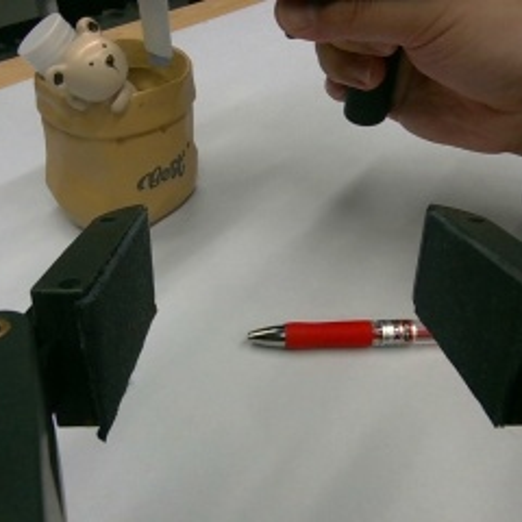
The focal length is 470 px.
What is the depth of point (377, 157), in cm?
32.3
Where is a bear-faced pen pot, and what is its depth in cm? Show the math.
Location: (122, 155)
Endpoints: (47, 136), (192, 127)
Apparent span = √((192 − 47)² + (136 − 127)²) = 145 px
True span ≈ 7.2 cm
Depth = focal length × true span ÷ apparent span = 470 × 7.2 ÷ 145 = 23.3 cm
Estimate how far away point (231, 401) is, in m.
0.192
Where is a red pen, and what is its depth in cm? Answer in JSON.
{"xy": [388, 331], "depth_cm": 20.9}
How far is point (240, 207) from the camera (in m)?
0.282
